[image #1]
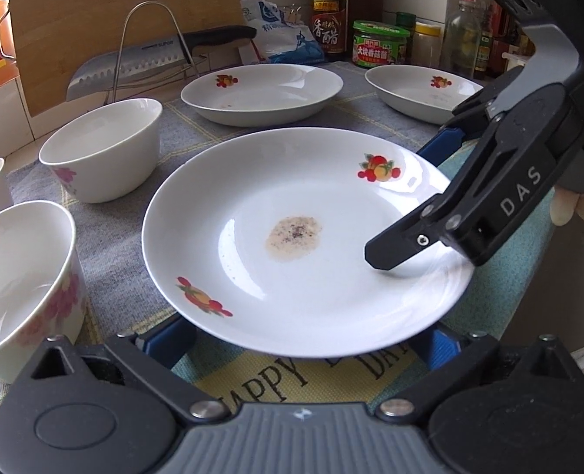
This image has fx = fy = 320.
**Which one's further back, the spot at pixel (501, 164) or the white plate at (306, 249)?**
the white plate at (306, 249)

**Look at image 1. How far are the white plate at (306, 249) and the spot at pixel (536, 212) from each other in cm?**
20.6 cm

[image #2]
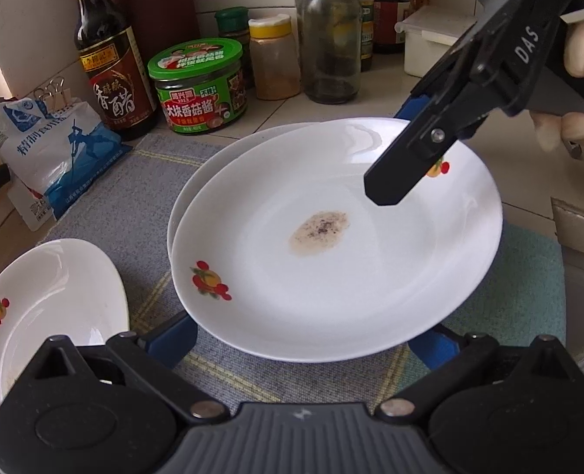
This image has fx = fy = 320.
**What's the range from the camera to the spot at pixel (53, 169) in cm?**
24.9 cm

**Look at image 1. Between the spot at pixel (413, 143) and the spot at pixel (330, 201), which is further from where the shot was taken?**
the spot at pixel (413, 143)

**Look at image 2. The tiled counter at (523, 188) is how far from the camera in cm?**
23.5 cm

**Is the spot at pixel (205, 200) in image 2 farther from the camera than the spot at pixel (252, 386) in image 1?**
yes

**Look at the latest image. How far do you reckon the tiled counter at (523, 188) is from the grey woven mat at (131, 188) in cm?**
35.9 cm

